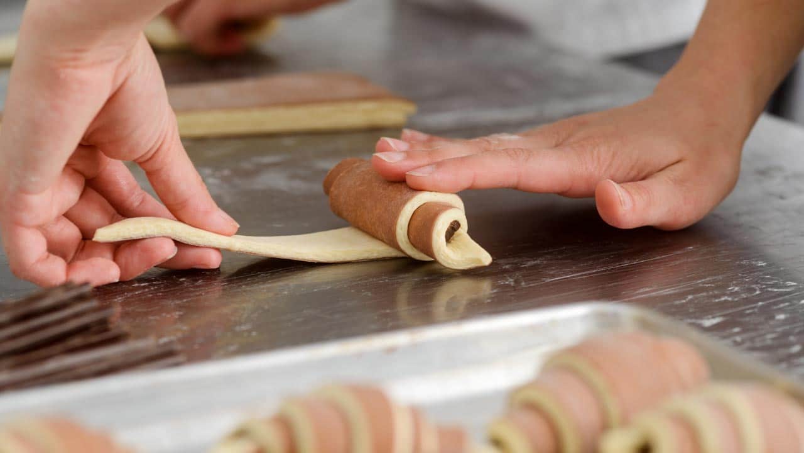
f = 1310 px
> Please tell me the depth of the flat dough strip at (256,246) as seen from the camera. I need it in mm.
About 595 mm
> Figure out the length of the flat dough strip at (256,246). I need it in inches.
About 5.5 in
